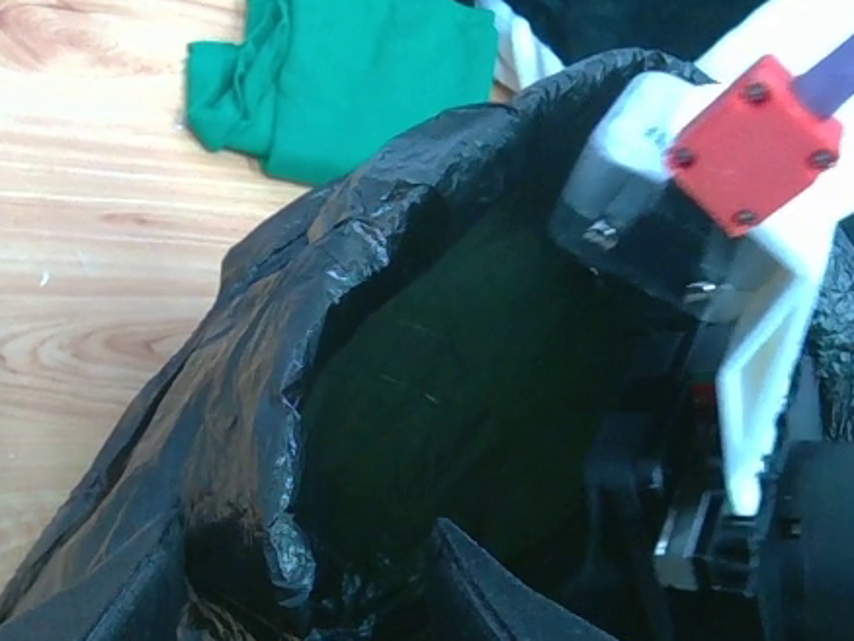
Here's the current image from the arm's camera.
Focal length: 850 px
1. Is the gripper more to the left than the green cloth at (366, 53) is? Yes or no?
Yes.
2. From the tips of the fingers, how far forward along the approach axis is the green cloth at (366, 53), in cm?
40.1 cm.
